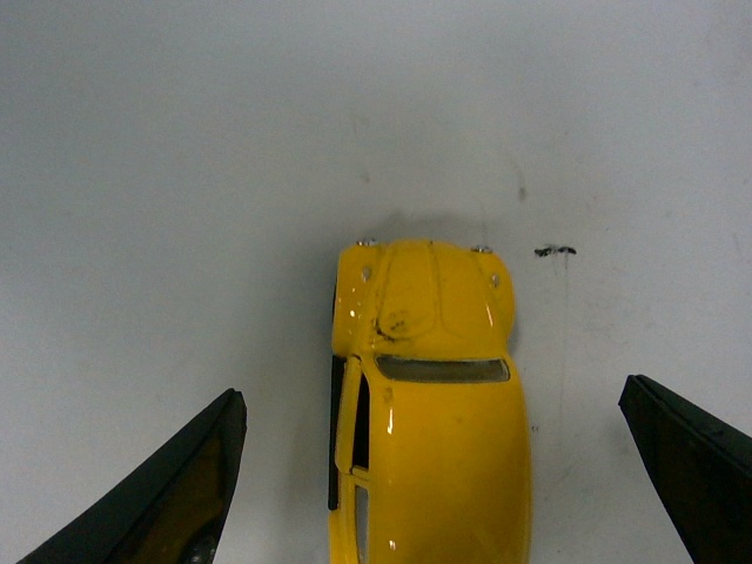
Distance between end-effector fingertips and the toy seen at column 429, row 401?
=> About 0.2in
